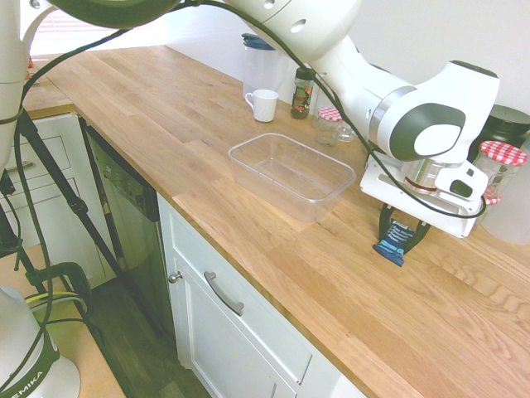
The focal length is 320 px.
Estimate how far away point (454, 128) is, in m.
0.415
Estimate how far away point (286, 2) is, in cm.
27.5
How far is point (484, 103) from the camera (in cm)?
42.7
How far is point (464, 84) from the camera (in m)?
0.414
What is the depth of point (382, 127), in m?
0.432
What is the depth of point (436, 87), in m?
0.416
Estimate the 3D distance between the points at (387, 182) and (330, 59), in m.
0.253
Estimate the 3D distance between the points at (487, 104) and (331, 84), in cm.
20.7
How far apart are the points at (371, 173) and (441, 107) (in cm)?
20.1
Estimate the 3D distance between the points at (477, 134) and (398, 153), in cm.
13.0
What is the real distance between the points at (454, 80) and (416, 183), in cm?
17.3
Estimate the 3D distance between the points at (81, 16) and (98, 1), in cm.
2.1
